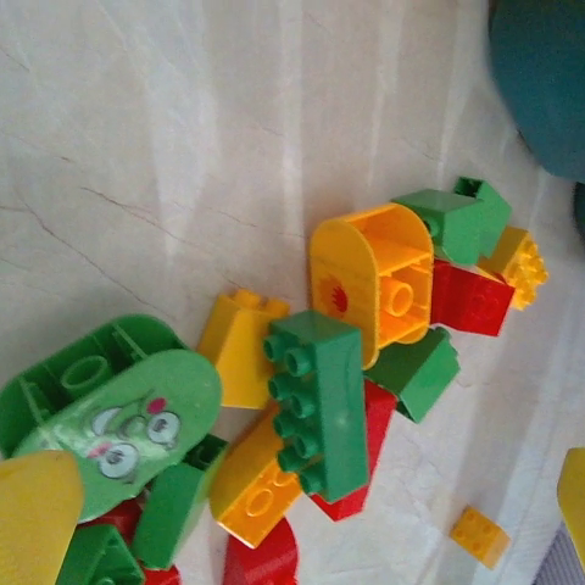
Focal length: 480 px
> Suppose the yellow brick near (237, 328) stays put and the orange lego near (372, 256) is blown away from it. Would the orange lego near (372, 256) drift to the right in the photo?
yes
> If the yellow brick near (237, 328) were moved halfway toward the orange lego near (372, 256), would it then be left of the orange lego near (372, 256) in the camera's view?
yes
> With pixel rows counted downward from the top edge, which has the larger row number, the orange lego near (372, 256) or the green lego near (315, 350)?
the green lego
